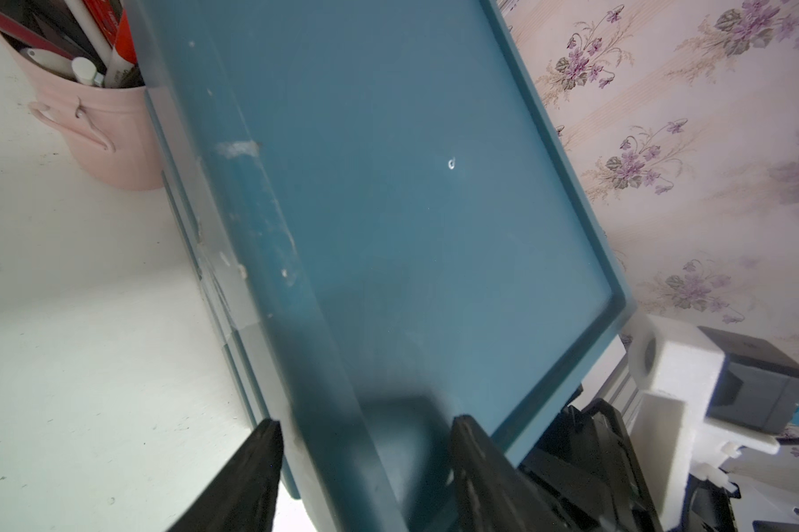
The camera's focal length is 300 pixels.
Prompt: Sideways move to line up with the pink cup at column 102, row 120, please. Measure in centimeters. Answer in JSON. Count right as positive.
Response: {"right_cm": -16.6}

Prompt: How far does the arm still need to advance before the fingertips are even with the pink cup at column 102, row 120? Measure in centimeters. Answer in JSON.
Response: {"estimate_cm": 14.2}

